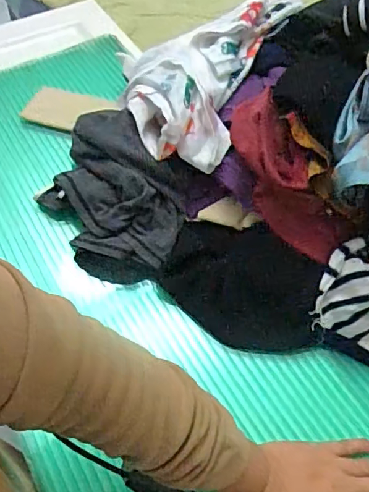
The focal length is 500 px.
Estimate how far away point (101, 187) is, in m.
0.602
